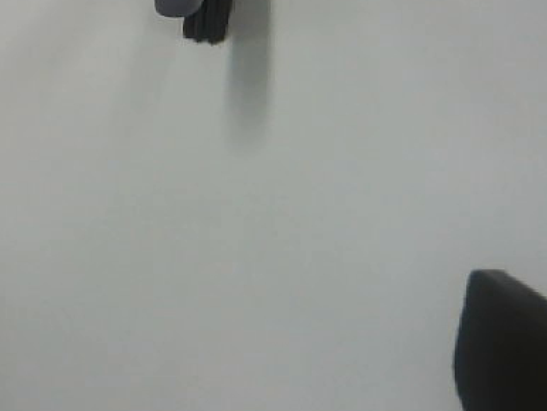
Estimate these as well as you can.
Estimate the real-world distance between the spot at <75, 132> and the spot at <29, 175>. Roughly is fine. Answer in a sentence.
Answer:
As the crow flies, the spot at <75, 132> to the spot at <29, 175> is 5 cm.
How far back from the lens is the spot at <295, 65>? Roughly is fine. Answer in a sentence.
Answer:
The spot at <295, 65> has a depth from the camera of 54 cm.
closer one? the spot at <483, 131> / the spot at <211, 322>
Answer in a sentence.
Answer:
From the camera's viewpoint, the closer of the spot at <483, 131> and the spot at <211, 322> is the spot at <211, 322>.
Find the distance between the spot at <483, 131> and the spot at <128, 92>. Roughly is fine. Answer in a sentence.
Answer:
As the crow flies, the spot at <483, 131> to the spot at <128, 92> is 26 cm.
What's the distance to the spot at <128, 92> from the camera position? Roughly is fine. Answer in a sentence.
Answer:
Relative to the camera, the spot at <128, 92> sits at a depth of 52 cm.
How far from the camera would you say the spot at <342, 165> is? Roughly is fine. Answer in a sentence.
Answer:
By my estimate, the spot at <342, 165> is 48 cm from the camera.
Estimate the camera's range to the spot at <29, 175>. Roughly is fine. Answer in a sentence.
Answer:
By my estimate, the spot at <29, 175> is 47 cm from the camera.
